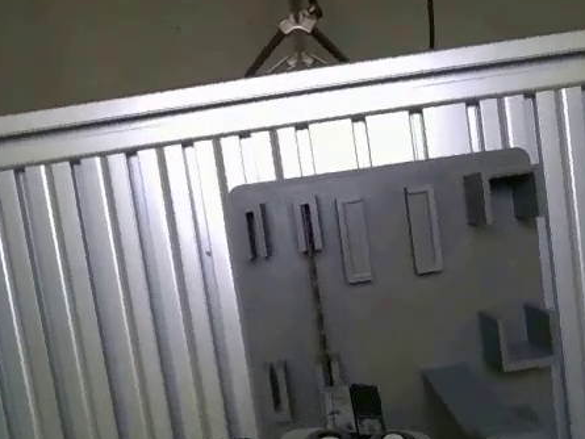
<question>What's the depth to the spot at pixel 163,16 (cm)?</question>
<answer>114.7cm</answer>
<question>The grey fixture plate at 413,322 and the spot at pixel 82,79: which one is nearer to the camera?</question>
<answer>The grey fixture plate at 413,322</answer>
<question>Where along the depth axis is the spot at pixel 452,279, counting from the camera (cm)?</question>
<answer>35.1cm</answer>
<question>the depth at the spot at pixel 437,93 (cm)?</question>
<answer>36.0cm</answer>
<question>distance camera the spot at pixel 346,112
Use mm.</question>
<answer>362mm</answer>
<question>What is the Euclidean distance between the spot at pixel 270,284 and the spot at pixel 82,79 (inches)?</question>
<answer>38.2in</answer>
